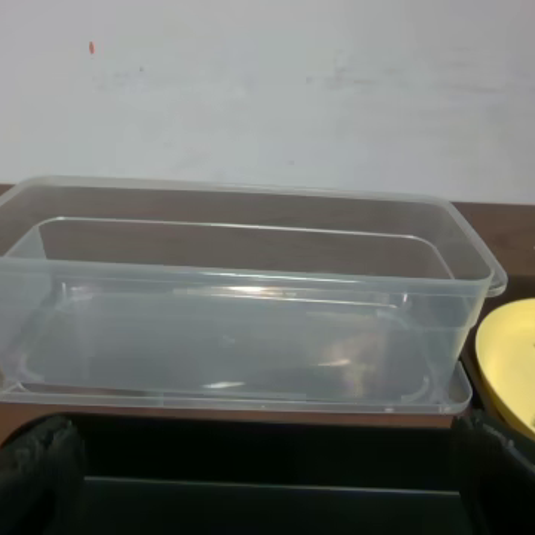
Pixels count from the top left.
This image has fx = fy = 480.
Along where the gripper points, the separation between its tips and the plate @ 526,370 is 206 mm.
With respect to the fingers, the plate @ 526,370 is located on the right.
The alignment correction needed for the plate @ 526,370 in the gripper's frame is 189 mm to the right and 144 mm down.
